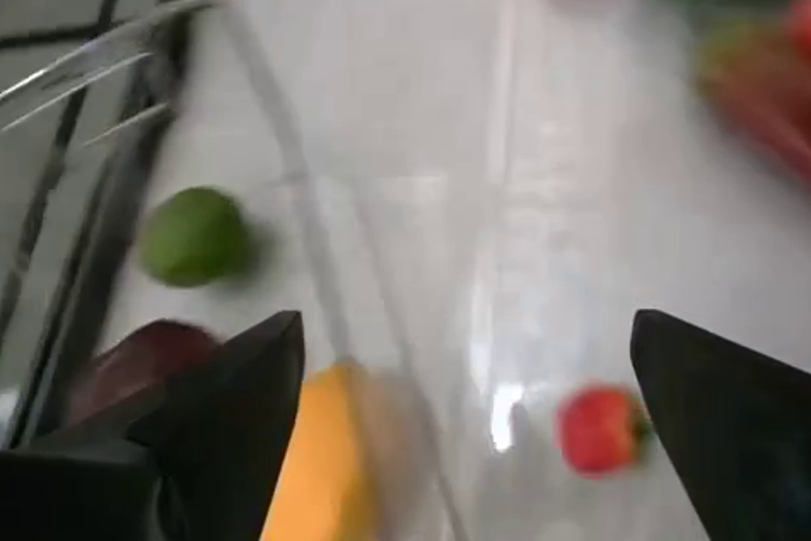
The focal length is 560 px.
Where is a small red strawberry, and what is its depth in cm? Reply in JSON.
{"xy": [600, 430], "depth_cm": 18.5}
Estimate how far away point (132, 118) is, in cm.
34.6
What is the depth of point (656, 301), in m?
0.219
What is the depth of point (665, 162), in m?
0.235
